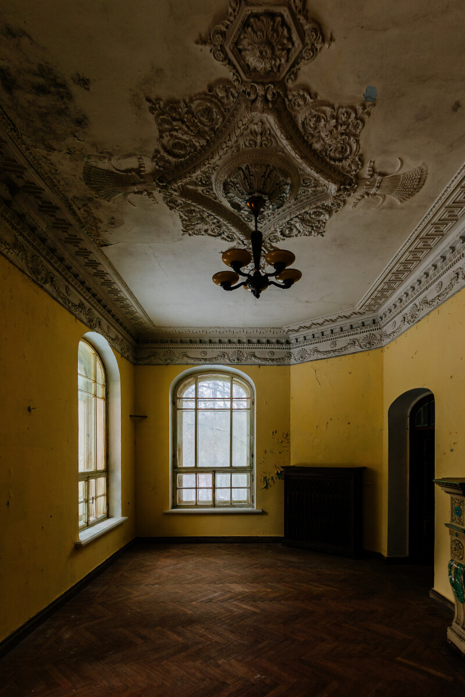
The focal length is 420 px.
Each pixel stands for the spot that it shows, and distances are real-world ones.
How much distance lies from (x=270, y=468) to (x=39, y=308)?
17.0 ft

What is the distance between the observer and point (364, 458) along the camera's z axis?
6.66m

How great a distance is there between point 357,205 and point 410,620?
13.1 ft

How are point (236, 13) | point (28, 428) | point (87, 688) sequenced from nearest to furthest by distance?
point (236, 13), point (87, 688), point (28, 428)

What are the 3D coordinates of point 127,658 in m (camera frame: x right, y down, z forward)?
(-0.86, 2.55, 3.48)

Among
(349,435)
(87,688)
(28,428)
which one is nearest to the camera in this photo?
(87,688)

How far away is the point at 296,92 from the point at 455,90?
89cm

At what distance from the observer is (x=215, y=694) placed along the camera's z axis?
3.01 metres

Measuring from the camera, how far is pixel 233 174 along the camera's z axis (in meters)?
3.15

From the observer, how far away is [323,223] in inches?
154

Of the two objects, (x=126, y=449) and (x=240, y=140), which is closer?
(x=240, y=140)

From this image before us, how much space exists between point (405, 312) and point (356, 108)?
3.61 m

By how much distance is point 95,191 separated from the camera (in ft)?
11.1

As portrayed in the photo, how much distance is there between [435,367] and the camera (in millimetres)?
4734

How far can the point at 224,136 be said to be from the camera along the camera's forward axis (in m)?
2.77

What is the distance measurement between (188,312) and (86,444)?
2453 millimetres

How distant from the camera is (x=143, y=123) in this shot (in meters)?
2.65

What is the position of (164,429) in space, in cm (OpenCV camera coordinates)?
(-126, 149, 780)

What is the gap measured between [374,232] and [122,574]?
5.24 m

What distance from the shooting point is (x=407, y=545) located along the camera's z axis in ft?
19.9

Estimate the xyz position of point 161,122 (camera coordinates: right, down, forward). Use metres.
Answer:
(-0.44, -1.41, 2.64)

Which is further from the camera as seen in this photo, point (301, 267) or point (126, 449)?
point (126, 449)

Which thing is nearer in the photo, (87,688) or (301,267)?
(87,688)
